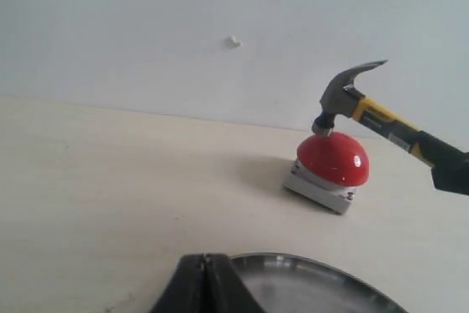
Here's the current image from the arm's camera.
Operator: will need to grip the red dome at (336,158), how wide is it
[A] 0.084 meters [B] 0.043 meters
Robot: A
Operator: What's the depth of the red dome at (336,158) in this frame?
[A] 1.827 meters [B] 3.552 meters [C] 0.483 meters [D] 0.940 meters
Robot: C
